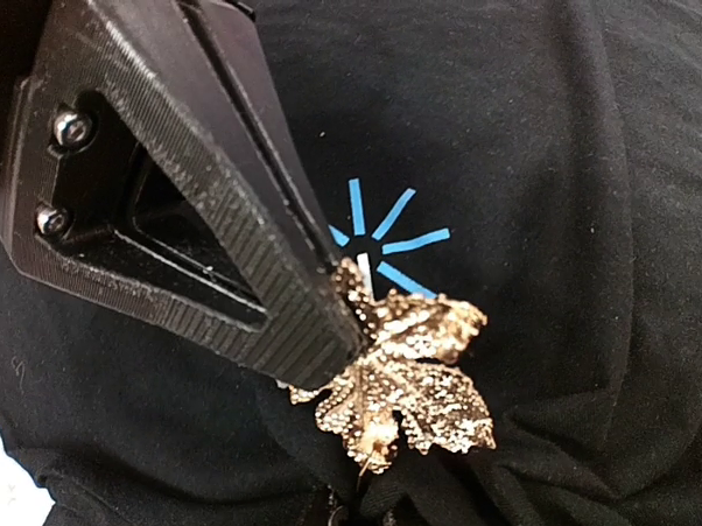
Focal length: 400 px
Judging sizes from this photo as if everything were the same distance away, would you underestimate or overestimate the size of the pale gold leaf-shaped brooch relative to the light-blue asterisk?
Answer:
Overestimate
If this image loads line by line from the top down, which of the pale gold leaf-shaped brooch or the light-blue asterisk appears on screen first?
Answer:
The light-blue asterisk
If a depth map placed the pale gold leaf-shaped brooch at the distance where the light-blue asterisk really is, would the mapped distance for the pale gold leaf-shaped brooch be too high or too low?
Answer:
Too high
